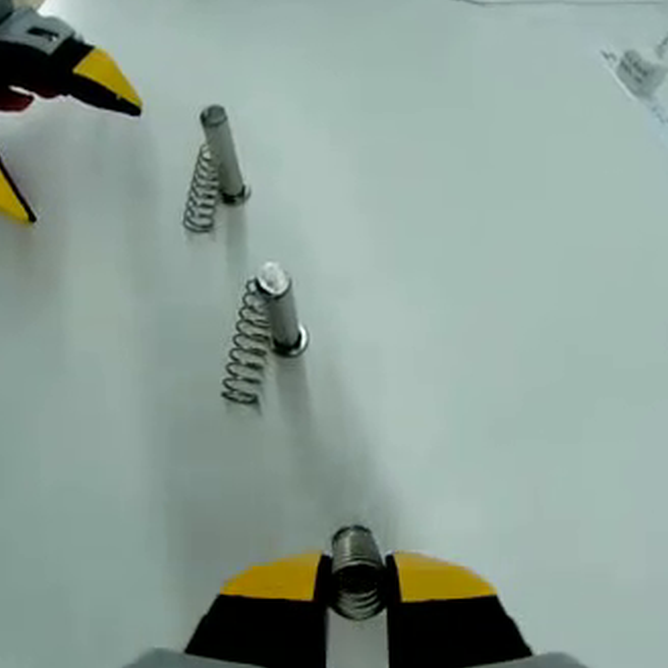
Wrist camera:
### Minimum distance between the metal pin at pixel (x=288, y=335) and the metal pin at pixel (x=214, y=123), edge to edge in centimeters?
roughly 7.3 cm

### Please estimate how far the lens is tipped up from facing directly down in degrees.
roughly 20 deg

